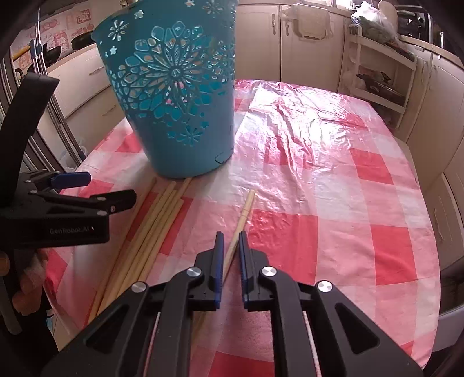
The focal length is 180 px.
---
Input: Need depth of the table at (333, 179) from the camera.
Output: 150 mm.
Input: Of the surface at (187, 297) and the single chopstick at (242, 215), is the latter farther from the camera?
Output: Yes.
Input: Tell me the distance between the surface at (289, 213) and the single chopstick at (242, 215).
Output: 37 mm.
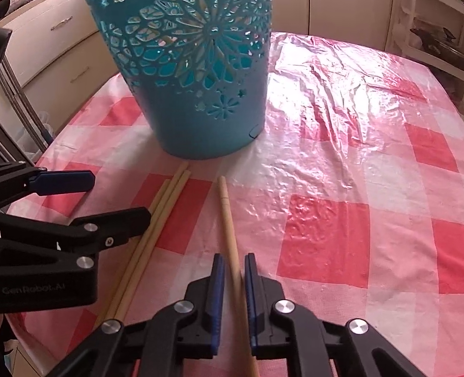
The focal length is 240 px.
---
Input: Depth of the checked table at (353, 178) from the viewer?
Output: 146 mm.
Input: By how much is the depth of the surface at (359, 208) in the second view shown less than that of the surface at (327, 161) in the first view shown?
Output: 33 mm.
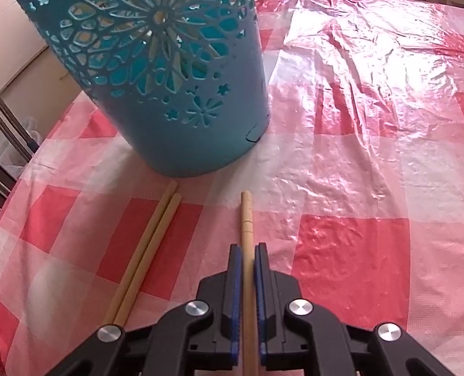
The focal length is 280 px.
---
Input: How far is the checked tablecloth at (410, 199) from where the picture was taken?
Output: 115 mm.
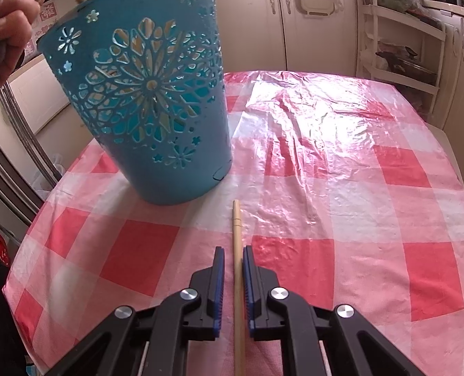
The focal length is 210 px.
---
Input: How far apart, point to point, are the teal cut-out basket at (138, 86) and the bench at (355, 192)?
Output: 155 mm.
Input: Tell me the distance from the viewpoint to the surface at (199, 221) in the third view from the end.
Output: 141 mm.
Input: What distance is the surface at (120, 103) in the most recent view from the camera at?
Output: 93 mm.
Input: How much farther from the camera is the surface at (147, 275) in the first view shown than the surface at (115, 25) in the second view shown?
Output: 22 mm.
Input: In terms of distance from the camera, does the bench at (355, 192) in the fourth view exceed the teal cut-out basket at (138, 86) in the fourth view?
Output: Yes.
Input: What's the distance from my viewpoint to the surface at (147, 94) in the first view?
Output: 95 mm.
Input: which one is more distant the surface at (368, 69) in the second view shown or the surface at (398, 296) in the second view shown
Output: The surface at (368, 69) in the second view shown.
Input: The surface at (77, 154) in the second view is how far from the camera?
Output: 201 mm.
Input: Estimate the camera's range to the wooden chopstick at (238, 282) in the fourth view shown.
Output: 108 mm.
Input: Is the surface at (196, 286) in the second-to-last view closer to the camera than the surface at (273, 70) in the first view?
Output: Yes.
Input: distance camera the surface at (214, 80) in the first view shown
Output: 105 mm.
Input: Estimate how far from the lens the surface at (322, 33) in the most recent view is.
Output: 735 mm.
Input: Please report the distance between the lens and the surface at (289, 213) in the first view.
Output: 134 mm.
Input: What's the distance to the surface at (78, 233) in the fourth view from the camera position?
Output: 156 mm.
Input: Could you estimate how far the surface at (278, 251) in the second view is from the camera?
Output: 123 mm.
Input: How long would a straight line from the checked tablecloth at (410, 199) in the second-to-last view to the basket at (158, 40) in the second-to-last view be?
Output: 132 mm.
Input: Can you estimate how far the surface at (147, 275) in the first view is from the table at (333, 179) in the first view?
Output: 179 mm.
